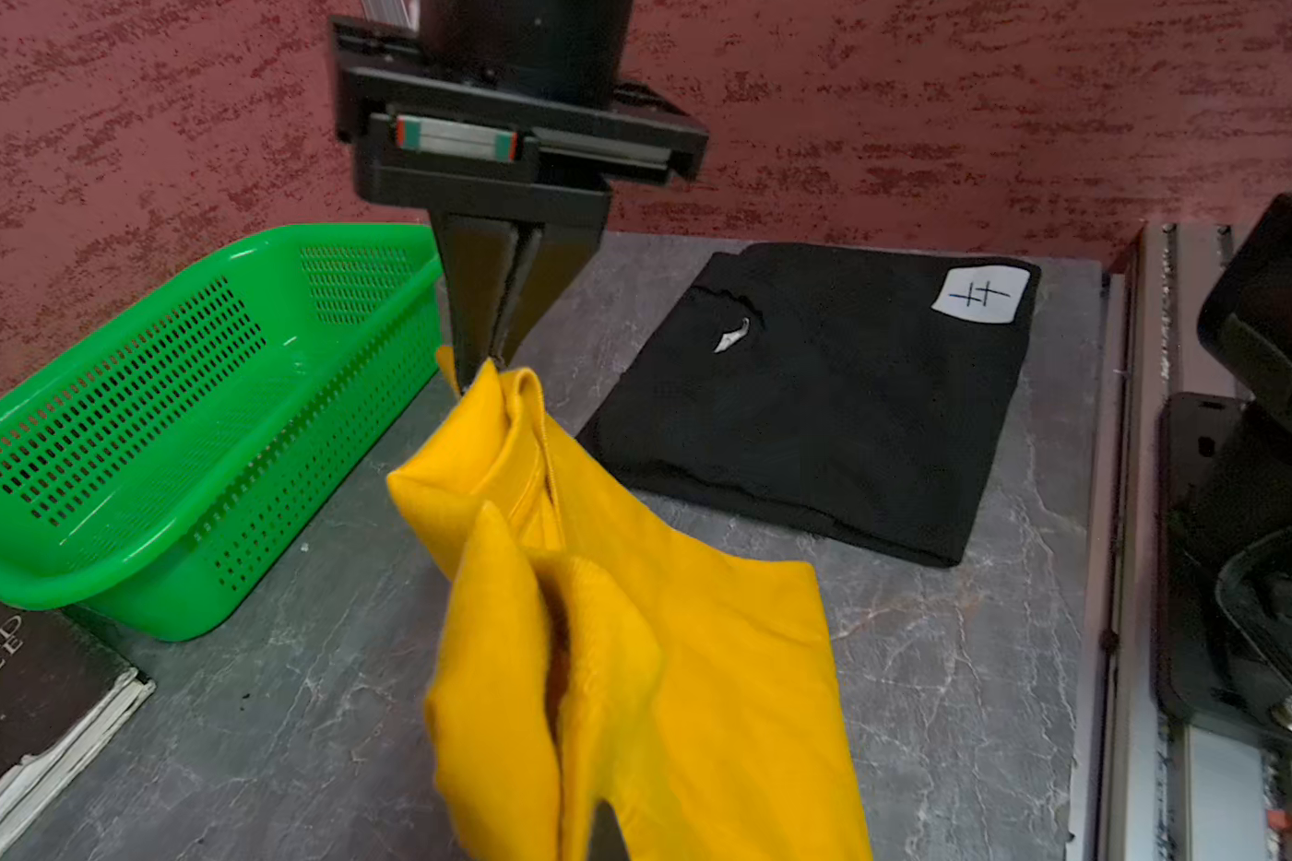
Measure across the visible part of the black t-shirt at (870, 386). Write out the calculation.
Actual size ≈ 24.3 cm
Endpoints: (655, 330), (1003, 421)
Size in pixels = sqrt((1003 - 655)^2 + (421 - 330)^2) = 360 px
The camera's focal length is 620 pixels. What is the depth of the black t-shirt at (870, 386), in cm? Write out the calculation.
Distance = focal length * actual size / size in pixels = 620 * 24.3 / 360 = 41.9 cm
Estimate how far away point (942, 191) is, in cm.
54.6
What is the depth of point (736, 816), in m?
0.211
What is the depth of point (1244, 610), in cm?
26.0
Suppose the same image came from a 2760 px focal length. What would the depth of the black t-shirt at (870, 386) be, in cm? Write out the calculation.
Distance = focal length * actual size / size in pixels = 2760 * 24.3 / 360 = 186.3 cm
